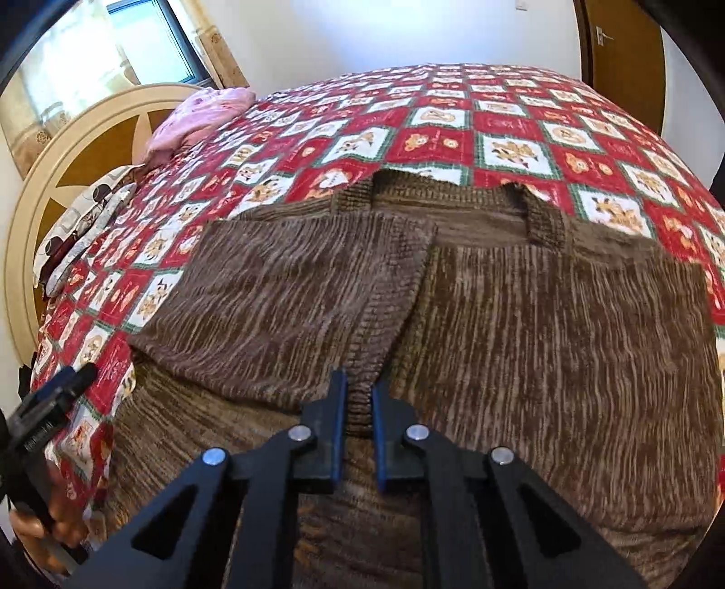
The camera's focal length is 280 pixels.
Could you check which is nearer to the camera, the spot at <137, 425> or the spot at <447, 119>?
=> spot at <137, 425>
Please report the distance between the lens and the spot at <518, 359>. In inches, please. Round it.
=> 5
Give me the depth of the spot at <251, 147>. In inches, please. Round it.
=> 19
